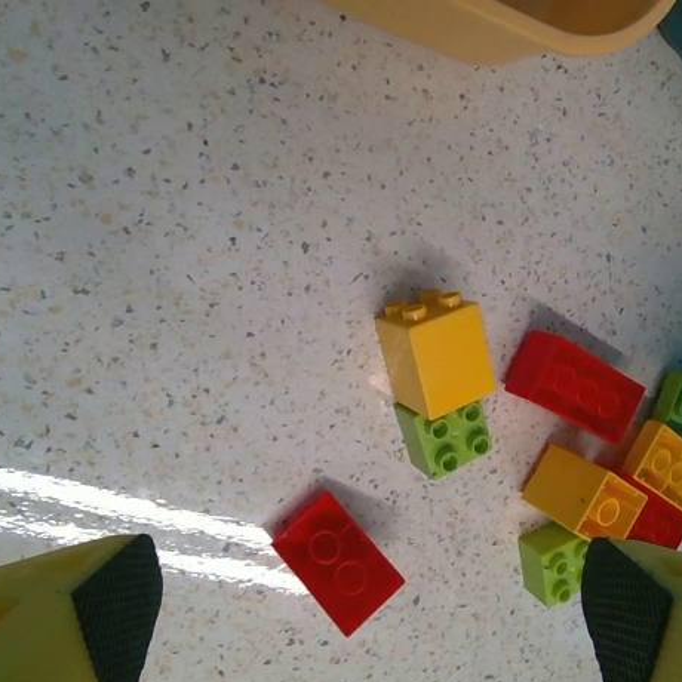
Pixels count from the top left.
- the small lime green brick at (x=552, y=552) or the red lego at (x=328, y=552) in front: The red lego.
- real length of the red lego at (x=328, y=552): 5 cm.
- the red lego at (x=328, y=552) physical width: 3 cm.
